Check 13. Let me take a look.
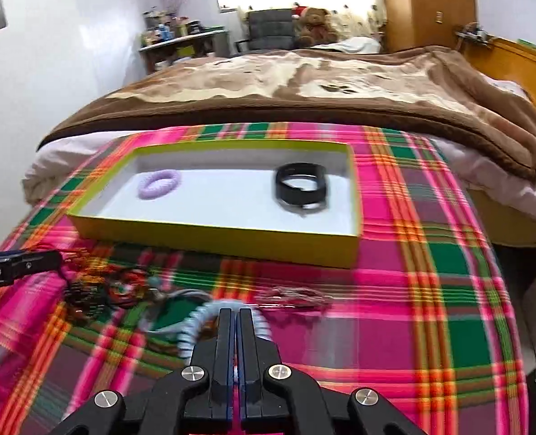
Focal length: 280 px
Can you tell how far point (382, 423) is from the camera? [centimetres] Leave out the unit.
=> 5.1
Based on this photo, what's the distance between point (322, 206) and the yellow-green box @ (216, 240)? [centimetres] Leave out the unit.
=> 10.8
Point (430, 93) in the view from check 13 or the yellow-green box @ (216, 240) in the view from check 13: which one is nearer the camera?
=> yellow-green box @ (216, 240) in the view from check 13
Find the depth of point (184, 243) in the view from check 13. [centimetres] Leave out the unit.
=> 21.7
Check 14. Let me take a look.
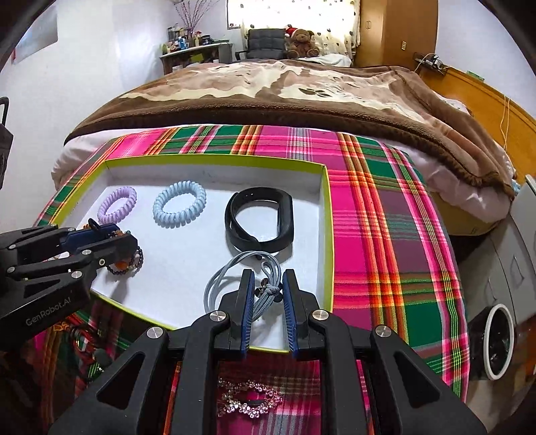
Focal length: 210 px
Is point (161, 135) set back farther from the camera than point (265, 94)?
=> nope
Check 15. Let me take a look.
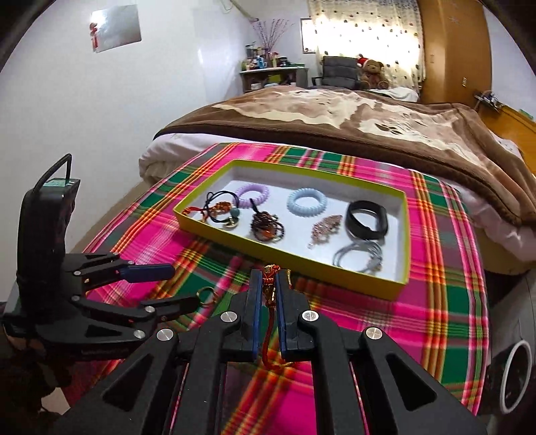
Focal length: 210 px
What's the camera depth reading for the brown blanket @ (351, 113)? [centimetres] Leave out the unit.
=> 87.9
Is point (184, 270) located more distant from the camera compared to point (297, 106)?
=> nope
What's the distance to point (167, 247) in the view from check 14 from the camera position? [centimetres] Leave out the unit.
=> 15.6
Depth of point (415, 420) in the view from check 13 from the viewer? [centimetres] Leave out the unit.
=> 11.0
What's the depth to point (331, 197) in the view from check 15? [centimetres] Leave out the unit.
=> 28.4
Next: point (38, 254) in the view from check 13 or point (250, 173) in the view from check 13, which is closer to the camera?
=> point (38, 254) in the view from check 13
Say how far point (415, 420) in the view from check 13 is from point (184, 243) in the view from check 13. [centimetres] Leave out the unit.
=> 21.1
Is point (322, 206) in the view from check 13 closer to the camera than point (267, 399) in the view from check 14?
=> nope
